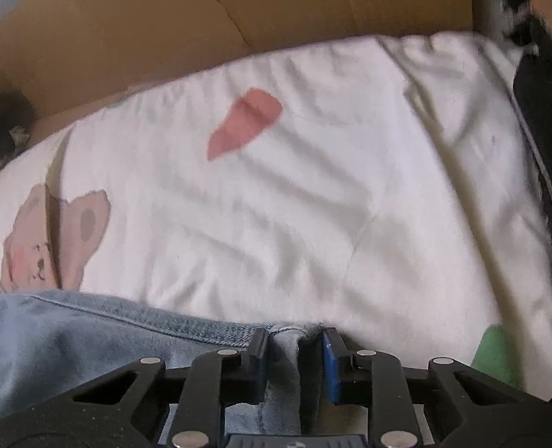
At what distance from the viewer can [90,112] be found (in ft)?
1.504

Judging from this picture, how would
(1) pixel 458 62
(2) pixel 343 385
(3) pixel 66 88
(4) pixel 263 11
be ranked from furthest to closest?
(3) pixel 66 88 → (4) pixel 263 11 → (1) pixel 458 62 → (2) pixel 343 385

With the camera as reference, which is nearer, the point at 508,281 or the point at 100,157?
the point at 508,281

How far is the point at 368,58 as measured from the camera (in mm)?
253

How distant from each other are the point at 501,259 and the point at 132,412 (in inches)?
6.53

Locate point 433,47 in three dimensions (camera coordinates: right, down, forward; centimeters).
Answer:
(12.4, -14.7, 24.2)

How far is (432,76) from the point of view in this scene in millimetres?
220

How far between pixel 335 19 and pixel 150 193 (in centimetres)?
22.5

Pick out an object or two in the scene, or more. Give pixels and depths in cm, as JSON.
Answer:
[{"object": "sheet", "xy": [301, 193], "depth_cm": 21.5}]

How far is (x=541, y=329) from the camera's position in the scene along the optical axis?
0.123 metres

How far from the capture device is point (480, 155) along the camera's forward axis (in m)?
0.179

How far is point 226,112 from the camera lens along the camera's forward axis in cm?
29.3

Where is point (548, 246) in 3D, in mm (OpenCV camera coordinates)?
(137, 8, 141)

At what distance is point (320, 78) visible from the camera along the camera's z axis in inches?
10.52

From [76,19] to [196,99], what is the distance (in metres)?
0.237

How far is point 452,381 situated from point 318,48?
296 millimetres

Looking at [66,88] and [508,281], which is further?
[66,88]

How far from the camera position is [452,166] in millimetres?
182
